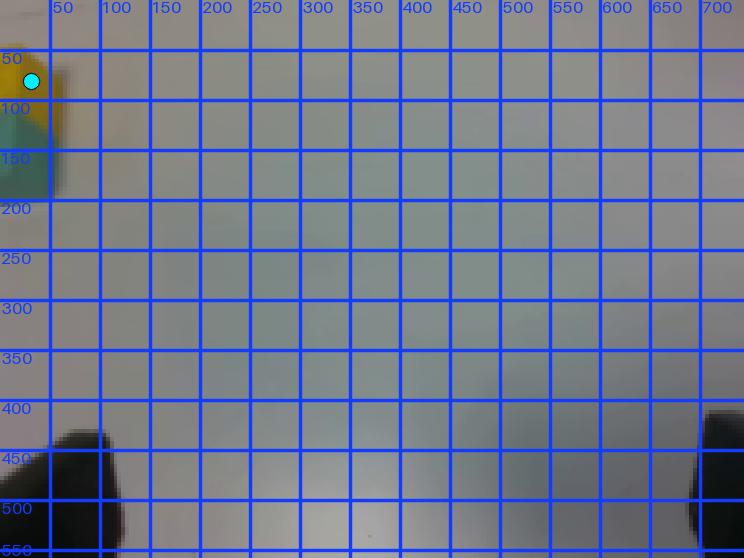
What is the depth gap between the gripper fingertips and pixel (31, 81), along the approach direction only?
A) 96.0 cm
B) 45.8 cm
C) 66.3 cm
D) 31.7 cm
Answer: D
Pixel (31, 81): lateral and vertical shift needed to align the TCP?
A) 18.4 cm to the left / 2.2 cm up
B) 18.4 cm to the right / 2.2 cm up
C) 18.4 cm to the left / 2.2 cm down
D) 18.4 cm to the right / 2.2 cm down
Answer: A
